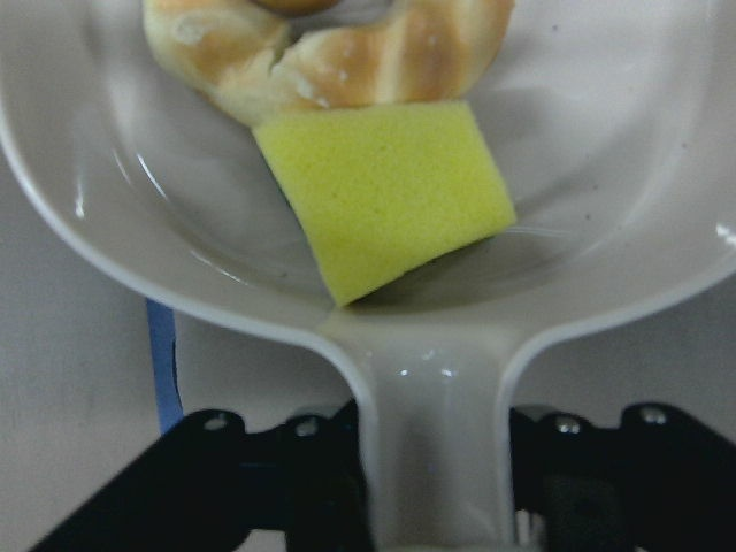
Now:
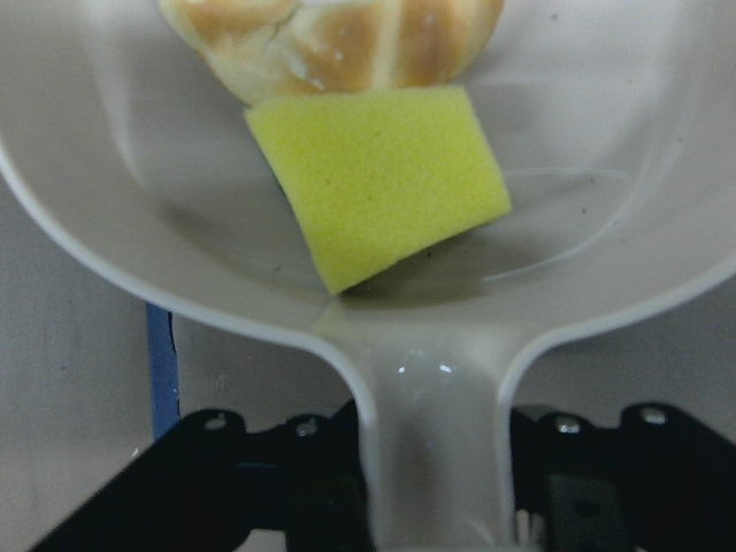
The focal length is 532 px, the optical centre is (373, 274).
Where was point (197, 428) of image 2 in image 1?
on the gripper
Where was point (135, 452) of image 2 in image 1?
hidden
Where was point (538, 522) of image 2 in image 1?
on the gripper
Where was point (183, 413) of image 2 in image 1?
hidden
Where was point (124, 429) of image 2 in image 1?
hidden
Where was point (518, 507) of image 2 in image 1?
on the gripper
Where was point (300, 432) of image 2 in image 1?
on the gripper
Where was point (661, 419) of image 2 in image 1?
on the gripper
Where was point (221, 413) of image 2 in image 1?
on the gripper
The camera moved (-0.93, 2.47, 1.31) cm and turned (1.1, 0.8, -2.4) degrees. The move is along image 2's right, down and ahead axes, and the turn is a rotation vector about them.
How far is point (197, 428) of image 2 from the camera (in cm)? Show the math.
Same point in image 1: it moves with the camera, so can't triangulate
Estimated depth ≈ 10.8 cm
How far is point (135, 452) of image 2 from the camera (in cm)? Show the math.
Same point in image 1: hidden, so can't triangulate
Estimated depth ≈ 18.4 cm
